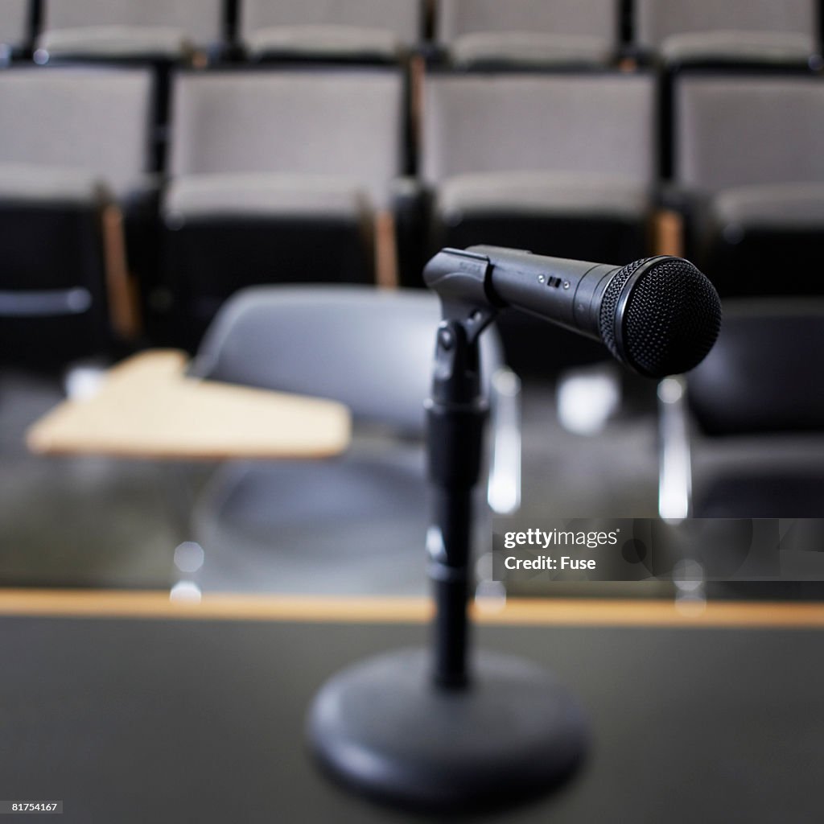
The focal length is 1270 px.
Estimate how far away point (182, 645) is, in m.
0.841
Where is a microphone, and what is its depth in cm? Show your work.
Position in the image: (594, 300)
Opposite edges: (426, 265), (720, 327)
Span in pixels = sqrt((720 - 426)^2 + (327 - 265)^2) = 300 px
Physical span ≈ 14.5 cm
Depth = focal length * physical span / span in pixels = 1270 * 14.5 / 300 = 61.4 cm
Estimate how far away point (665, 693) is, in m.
0.801
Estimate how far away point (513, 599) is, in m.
0.901
